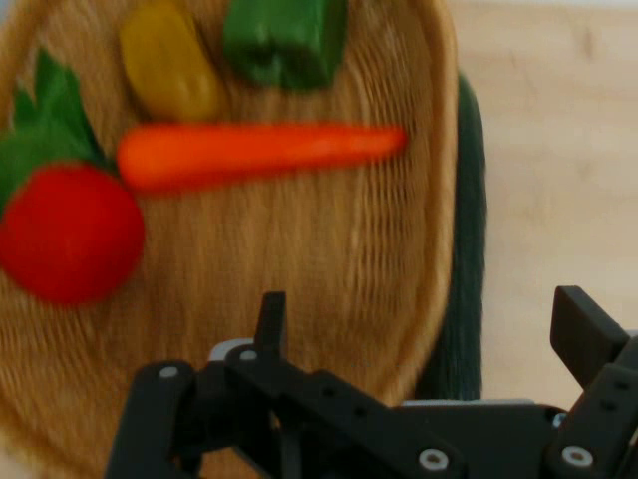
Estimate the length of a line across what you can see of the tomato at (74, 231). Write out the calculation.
Actual span ≈ 8.1 cm
Edges: (33, 294), (112, 176)
Span in the image = √((112 − 33)² + (294 − 176)²) = 142 px
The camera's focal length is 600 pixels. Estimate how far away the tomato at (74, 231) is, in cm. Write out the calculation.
Depth = focal length × actual span / span in the image = 600 × 8.1 / 142 = 34.2 cm
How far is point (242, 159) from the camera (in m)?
0.368
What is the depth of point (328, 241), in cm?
37.2
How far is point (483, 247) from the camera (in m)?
0.367
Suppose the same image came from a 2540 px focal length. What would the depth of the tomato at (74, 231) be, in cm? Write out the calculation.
Depth = focal length × actual span / span in the image = 2540 × 8.1 / 142 = 144.9 cm
